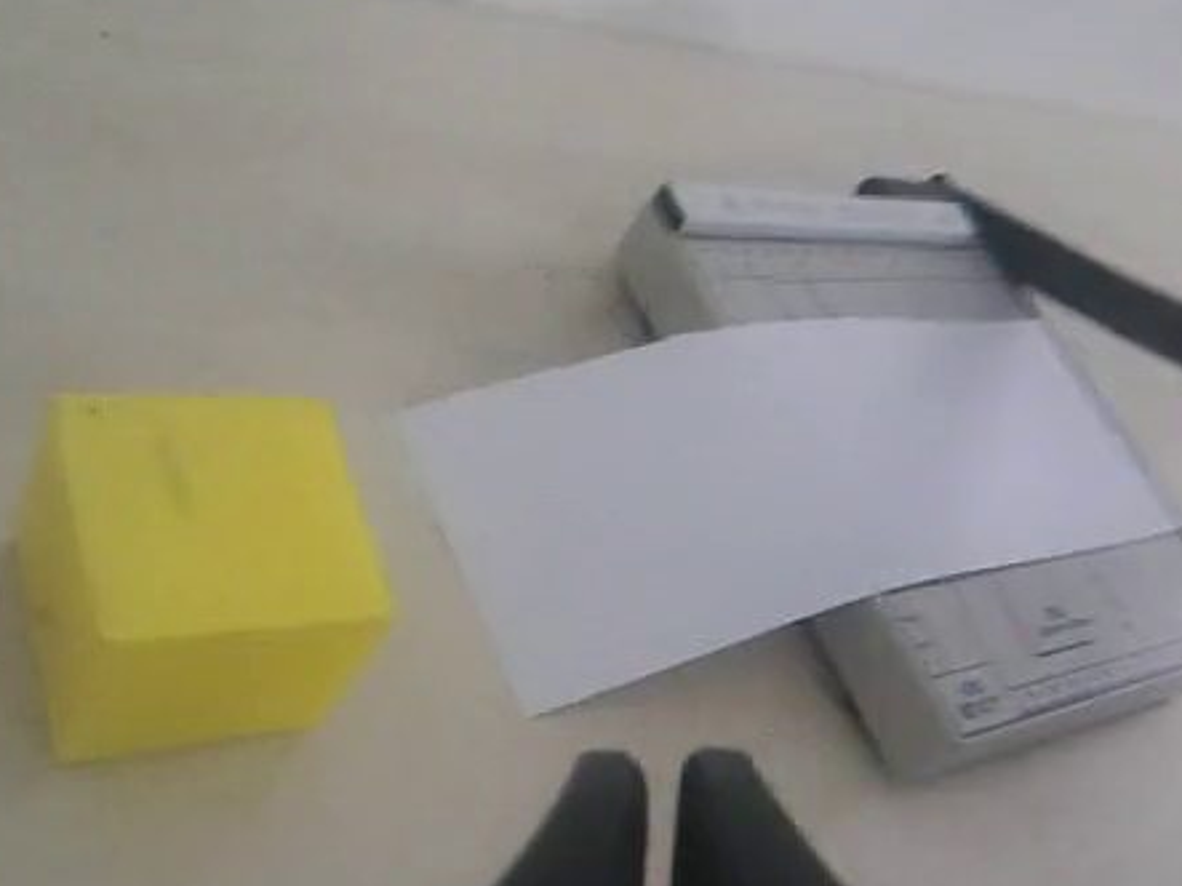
The paper at x=772, y=492 sits 419 millimeters from the camera.
To fit around the yellow cube at x=198, y=572, the fingers should spread 82 millimeters.
